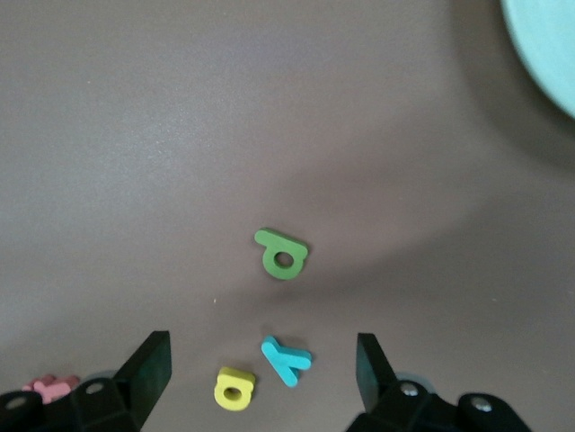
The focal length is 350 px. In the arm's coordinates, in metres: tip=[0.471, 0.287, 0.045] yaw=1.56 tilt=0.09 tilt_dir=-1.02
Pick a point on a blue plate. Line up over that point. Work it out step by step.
Blue plate: at (540, 24)
Going straight down, the gripper lands at: (278, 299)
Gap right in the picture ≈ 0.130 m
Gap up in the picture ≈ 0.148 m
Picture right, in the arm's axes = (cos(yaw), sin(yaw)) = (cos(1.56), sin(1.56)) = (0.011, 1.000)
Picture up, in the arm's axes = (-sin(yaw), cos(yaw)) = (-1.000, 0.011)
Move = gap right · picture right + gap up · picture up = 0.130 · (0.011, 1.000) + 0.148 · (-1.000, 0.011) = (-0.147, 0.132) m
Target = tip + move = (0.471, 0.287) + (-0.147, 0.132) = (0.324, 0.419) m
Length of the move = √((-0.147)² + 0.132²) = 0.198 m
Already lined up (within 0.02 m)? 0.198 ≥ 0.02, so no
